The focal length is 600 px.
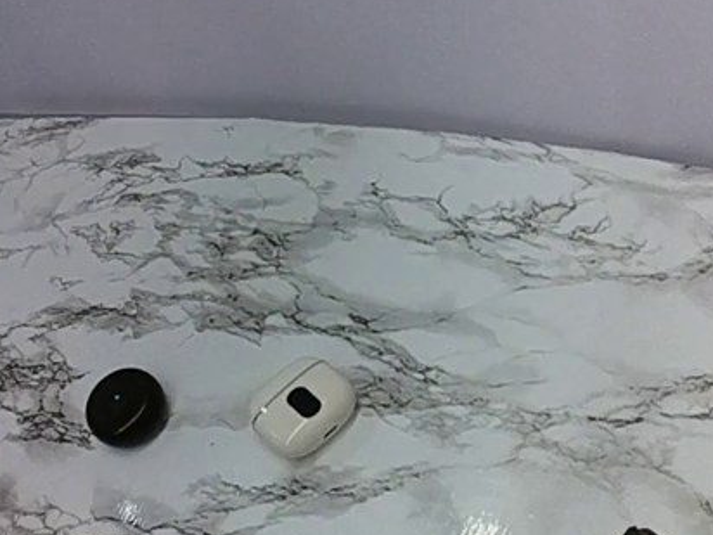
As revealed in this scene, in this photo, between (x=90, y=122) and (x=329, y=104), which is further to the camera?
(x=90, y=122)

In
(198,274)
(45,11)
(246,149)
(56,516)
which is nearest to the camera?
(56,516)

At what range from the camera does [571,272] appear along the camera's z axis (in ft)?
1.147

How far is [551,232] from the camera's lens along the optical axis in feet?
1.227

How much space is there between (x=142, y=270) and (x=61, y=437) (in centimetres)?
13.8

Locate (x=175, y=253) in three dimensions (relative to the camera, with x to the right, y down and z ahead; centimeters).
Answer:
(-13.2, -1.0, 42.2)

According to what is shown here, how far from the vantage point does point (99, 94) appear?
0.604 m

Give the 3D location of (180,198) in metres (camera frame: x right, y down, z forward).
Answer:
(-0.141, -0.056, 0.465)

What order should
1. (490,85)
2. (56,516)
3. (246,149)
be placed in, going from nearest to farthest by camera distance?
(56,516) < (490,85) < (246,149)

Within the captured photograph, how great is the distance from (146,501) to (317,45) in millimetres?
359

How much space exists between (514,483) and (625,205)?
0.705 ft

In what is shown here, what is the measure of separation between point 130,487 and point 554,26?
396 millimetres

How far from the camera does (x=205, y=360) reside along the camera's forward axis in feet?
1.149

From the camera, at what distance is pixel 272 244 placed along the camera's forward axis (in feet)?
1.344

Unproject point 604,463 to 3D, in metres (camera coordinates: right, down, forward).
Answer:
(0.122, 0.096, 0.266)

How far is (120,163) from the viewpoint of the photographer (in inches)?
20.54

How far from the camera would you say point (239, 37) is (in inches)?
19.00

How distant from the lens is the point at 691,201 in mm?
372

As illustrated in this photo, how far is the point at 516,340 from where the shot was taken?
12.79 inches

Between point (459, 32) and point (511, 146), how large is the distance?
0.096 metres

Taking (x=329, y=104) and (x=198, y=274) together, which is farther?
(x=329, y=104)

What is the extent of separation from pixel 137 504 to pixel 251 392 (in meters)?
0.091

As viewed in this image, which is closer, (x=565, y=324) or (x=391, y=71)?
(x=565, y=324)
